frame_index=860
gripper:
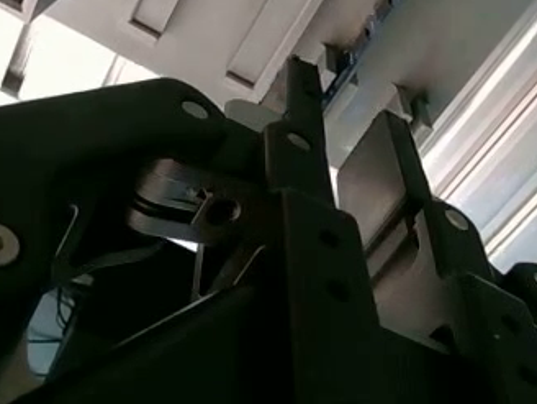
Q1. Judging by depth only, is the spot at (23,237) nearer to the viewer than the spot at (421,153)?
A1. yes

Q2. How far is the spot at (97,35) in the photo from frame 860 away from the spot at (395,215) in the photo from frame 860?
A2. 18.1 cm

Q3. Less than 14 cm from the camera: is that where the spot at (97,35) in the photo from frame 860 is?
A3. no

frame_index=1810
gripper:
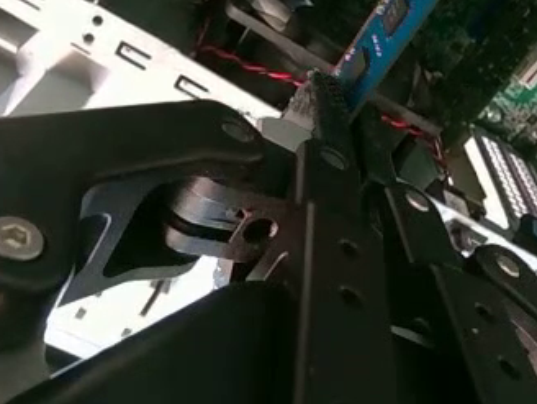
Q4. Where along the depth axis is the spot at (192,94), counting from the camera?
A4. 22.0 cm

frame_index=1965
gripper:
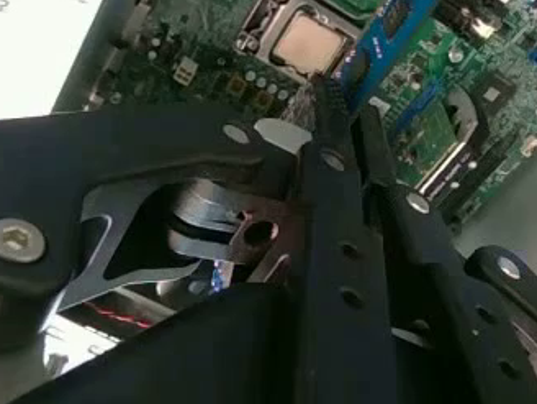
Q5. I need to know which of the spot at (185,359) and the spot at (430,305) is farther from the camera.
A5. the spot at (430,305)

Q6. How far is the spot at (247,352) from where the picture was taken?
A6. 8.2 cm

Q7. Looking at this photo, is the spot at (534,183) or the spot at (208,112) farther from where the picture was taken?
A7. the spot at (534,183)

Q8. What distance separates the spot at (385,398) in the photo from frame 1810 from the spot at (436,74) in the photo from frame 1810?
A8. 32.0 cm

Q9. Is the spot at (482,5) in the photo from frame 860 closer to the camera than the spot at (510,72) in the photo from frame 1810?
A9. yes

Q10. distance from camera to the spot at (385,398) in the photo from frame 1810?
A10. 7.5 cm

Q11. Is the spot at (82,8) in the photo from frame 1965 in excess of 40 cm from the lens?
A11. no

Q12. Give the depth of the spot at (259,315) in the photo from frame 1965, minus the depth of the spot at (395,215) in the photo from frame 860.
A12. -4.6 cm

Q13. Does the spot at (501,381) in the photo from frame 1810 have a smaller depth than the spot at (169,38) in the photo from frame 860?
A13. yes

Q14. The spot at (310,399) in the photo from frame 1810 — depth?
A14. 6.9 cm

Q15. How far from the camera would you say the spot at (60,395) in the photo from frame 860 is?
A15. 6.5 cm

